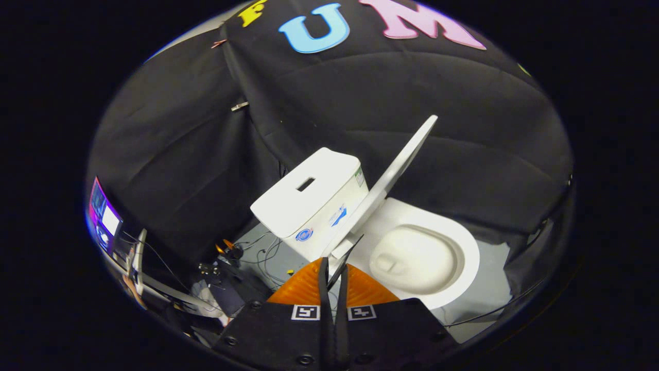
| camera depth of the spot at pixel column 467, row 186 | 53.7 cm |
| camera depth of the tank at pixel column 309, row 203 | 45.6 cm |
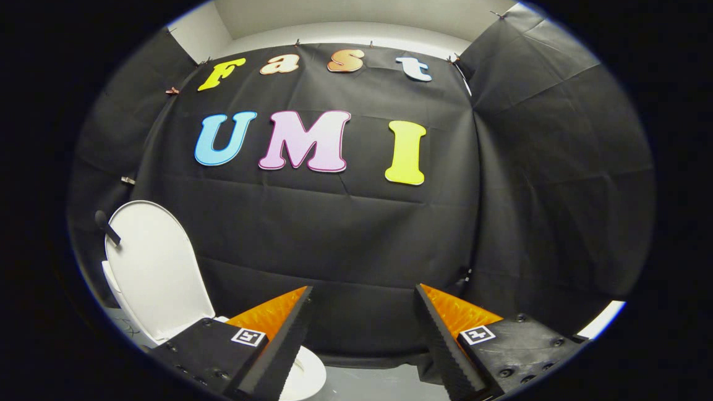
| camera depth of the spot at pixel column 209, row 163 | 73.7 cm |
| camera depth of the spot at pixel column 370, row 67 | 83.7 cm |
